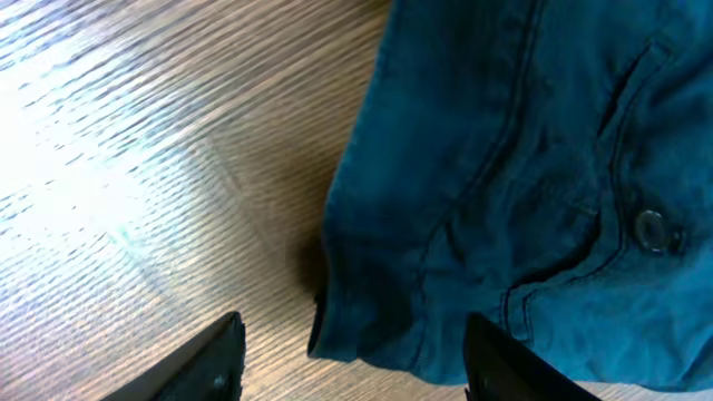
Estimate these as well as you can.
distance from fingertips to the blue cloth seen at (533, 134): 8 cm
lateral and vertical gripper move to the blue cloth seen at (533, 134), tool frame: 6 cm to the right, then 4 cm up
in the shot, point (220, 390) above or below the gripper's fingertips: below
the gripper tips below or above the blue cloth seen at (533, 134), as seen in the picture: below
